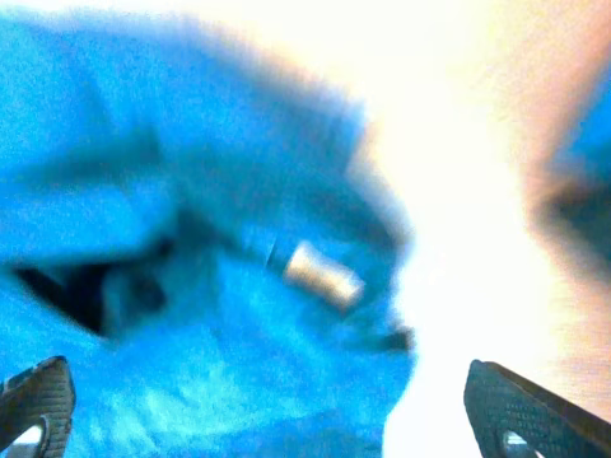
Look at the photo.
**Question:** Please tell me the depth of the spot at pixel column 505, row 237 as seen from the camera. Roughly is fine. Reply in plain English.
**Answer:** It's about 0.21 m away.

**Question:** Please tell me the depth of the spot at pixel column 154, row 202 as seen from the camera. Roughly is fine. Reply in plain English.
**Answer:** It's about 0.19 m away.

**Question:** Please tell me the depth of the spot at pixel column 49, row 126 as seen from the camera. Roughly is fine. Reply in plain English.
**Answer:** It's about 0.18 m away.

**Question:** Please tell me the depth of the spot at pixel column 186, row 280 as seen from the camera. Roughly is fine. Reply in plain English.
**Answer:** It's about 0.20 m away.

